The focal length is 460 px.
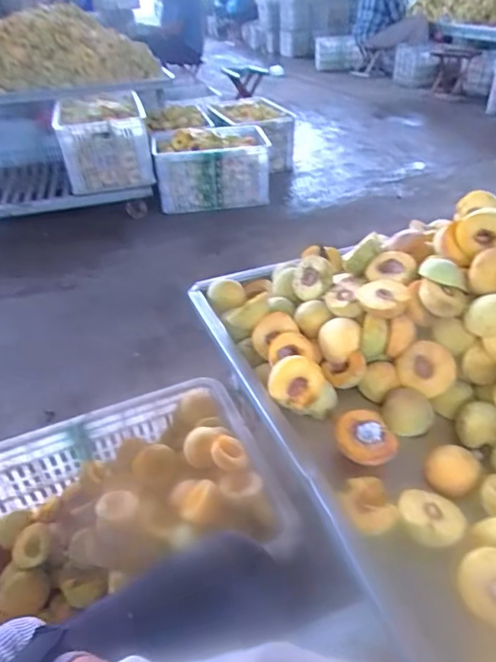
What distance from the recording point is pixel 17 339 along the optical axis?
1405mm

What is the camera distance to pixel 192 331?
1437 mm

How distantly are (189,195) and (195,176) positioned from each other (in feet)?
0.322

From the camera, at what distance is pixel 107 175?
1.751 m

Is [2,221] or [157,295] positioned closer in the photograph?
[157,295]

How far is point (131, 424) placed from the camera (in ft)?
2.829

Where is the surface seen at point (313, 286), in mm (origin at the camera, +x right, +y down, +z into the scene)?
(102, -70, 730)

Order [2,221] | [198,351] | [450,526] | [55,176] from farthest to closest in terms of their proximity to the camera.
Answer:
[55,176] > [2,221] > [198,351] > [450,526]

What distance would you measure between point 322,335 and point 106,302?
1072mm

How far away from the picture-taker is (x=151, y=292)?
157.1 centimetres

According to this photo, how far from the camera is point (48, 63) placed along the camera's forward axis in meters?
1.820

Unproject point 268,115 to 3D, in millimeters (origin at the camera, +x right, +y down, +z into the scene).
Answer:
(106, -1089, 2348)

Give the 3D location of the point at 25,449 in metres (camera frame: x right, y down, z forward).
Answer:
(-0.370, 0.197, 0.773)

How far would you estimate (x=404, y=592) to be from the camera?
1.488ft

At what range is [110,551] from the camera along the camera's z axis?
0.711m

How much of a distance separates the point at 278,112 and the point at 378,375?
2090mm

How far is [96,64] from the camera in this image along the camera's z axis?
202.1 centimetres

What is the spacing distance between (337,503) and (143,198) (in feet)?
5.408

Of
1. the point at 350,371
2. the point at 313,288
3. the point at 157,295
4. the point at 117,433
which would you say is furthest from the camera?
the point at 157,295

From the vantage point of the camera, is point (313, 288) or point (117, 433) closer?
point (313, 288)

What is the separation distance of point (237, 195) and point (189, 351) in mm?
1030

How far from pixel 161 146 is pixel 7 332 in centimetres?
103.8

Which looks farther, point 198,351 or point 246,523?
point 198,351
